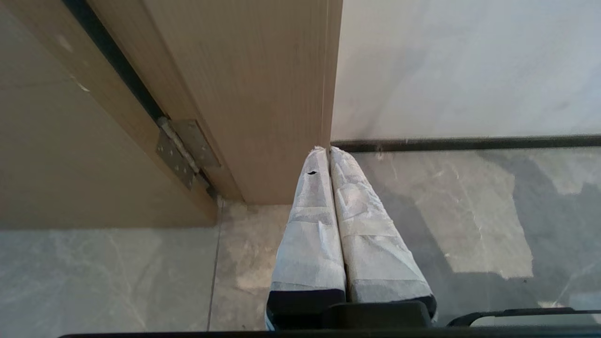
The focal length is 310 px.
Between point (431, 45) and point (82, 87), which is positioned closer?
point (82, 87)

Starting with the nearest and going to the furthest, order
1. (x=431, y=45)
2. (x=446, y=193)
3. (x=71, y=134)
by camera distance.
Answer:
(x=71, y=134)
(x=431, y=45)
(x=446, y=193)

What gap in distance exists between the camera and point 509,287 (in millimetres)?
660

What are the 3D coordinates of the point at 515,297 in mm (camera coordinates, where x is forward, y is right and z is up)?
(651, 459, -263)

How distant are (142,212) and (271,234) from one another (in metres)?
0.279

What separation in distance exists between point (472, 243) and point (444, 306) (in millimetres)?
164

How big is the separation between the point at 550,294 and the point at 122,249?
95.0cm

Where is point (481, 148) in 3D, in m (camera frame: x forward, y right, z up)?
(0.817, 0.485, 0.069)

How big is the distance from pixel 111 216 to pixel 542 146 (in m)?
1.072

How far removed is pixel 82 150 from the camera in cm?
41.6

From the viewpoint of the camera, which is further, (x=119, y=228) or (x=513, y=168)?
(x=513, y=168)

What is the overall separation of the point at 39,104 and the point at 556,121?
0.985 m

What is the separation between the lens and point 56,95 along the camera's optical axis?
321 mm

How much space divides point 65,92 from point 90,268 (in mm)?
528

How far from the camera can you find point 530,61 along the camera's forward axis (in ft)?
1.837

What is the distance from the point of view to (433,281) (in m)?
0.671

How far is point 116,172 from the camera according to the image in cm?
47.1

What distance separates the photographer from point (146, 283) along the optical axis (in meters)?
0.667

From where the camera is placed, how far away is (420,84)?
0.611m

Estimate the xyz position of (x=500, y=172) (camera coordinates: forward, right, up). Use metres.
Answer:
(0.790, 0.516, 0.006)

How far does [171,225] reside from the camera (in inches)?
27.39

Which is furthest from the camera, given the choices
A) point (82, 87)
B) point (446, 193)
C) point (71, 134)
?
point (446, 193)
